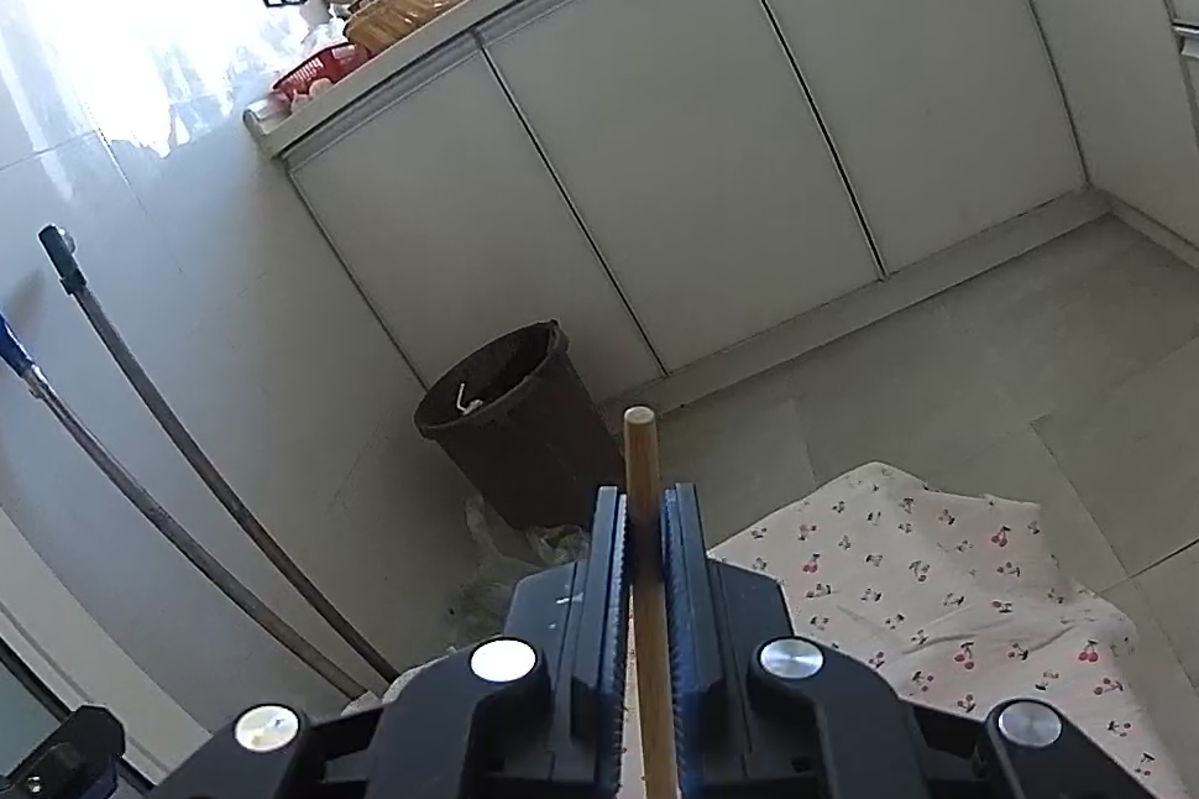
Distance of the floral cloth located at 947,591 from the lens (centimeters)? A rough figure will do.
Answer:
Roughly 43 centimeters.
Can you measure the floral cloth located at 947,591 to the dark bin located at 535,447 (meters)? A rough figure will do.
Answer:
About 0.70 meters.
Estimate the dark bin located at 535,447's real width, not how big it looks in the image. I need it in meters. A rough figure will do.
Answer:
0.21 meters, roughly.
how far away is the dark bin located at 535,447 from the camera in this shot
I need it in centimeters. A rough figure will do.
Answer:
Maybe 104 centimeters.
